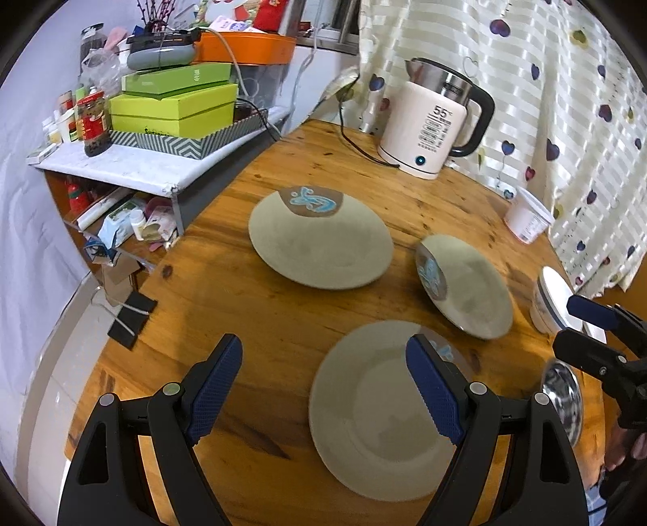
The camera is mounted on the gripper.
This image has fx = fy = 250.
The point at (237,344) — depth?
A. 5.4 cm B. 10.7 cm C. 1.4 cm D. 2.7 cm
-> B
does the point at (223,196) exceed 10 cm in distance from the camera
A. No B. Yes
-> B
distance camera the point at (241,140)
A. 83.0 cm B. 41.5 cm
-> B
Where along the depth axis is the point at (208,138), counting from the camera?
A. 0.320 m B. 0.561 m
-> A
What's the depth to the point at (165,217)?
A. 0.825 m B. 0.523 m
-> B
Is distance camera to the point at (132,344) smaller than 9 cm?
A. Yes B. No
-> B
